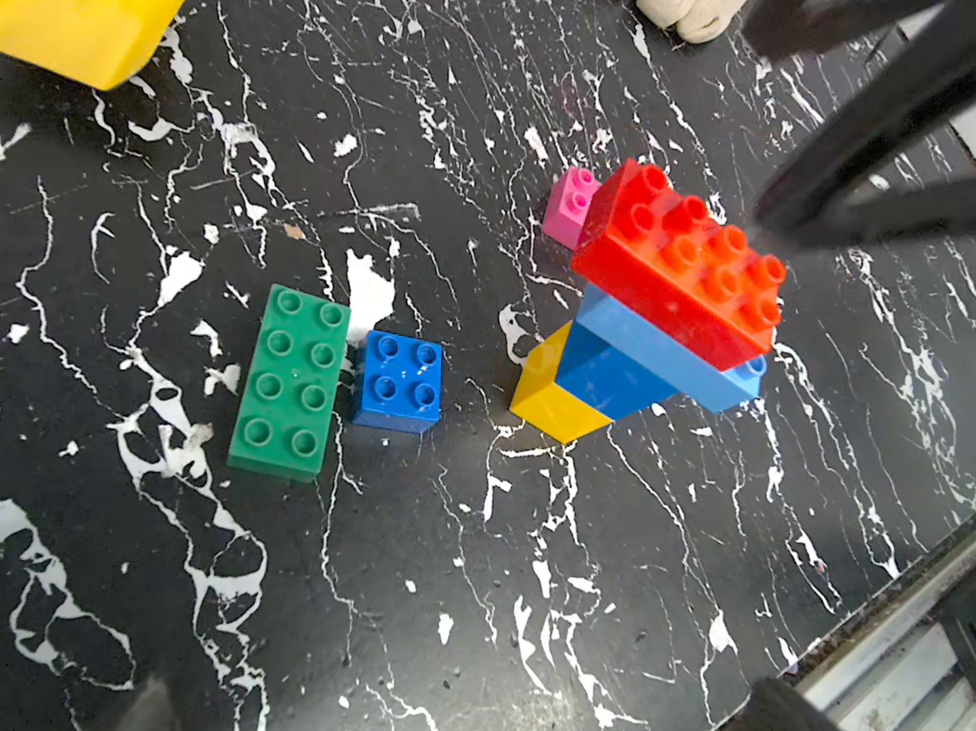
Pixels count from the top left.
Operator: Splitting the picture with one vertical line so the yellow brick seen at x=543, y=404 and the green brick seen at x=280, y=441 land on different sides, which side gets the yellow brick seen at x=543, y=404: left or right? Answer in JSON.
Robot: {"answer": "right"}
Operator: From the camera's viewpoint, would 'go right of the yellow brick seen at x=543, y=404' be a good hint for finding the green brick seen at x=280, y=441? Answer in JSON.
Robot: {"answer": "no"}
